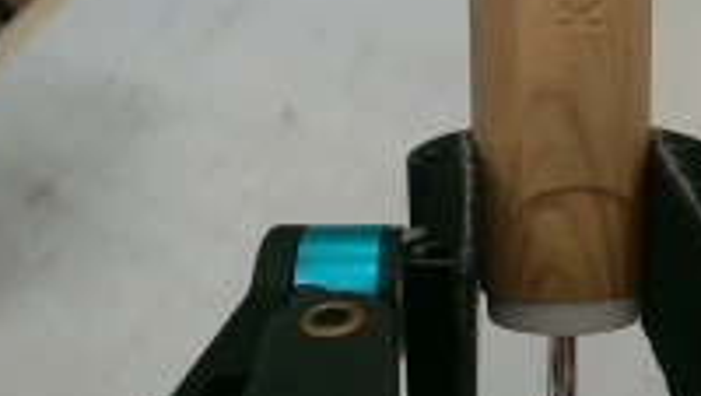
- Between pixel (664,71) and pixel (341,120), which is at greater depth?
= pixel (341,120)
- Using depth, how far is pixel (387,148) from pixel (85,141)? (in m)
= 0.210
- farther from camera: pixel (597,43) or pixel (376,12)?
= pixel (376,12)
- Give me the depth of pixel (85,141). (in m)
= 0.456
- What's the camera depth reading for pixel (373,187)? (in m)
= 0.313
- Judge whether pixel (387,148) lies more than 0.5 meters away from the camera.
= No.
